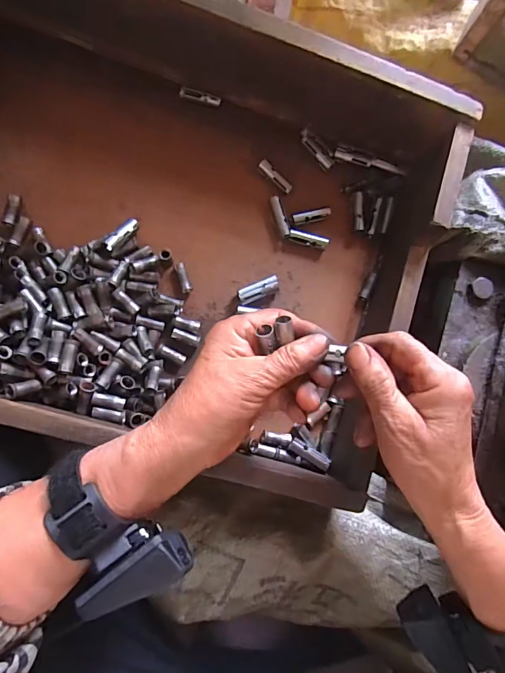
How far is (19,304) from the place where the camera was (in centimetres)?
31.7

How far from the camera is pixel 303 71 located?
37.2 centimetres

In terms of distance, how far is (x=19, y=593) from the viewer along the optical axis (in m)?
0.235

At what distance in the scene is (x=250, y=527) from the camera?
36.1 cm

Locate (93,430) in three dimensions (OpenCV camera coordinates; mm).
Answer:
(-113, 66, 298)

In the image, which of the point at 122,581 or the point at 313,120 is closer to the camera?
the point at 122,581

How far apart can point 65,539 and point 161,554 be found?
0.056 m

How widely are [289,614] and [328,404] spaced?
0.602 feet

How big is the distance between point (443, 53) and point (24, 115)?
0.427m

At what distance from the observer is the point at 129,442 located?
255mm

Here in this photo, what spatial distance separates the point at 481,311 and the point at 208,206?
0.263m

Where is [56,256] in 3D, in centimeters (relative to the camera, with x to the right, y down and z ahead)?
(-16.3, -6.7, 35.1)

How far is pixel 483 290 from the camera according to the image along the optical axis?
369 millimetres

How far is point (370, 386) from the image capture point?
26.2cm

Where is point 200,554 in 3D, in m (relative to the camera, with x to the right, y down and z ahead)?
(-0.043, 0.180, 0.347)

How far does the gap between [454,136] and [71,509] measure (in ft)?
1.247

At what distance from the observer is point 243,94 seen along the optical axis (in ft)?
1.262

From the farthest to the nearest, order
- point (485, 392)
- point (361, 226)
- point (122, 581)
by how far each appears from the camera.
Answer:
point (361, 226) > point (485, 392) > point (122, 581)

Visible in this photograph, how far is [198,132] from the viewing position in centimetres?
38.8

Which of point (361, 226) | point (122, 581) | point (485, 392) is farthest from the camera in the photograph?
point (361, 226)

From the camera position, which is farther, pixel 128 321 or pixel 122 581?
pixel 128 321

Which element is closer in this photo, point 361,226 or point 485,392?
point 485,392

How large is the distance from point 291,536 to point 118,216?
315mm
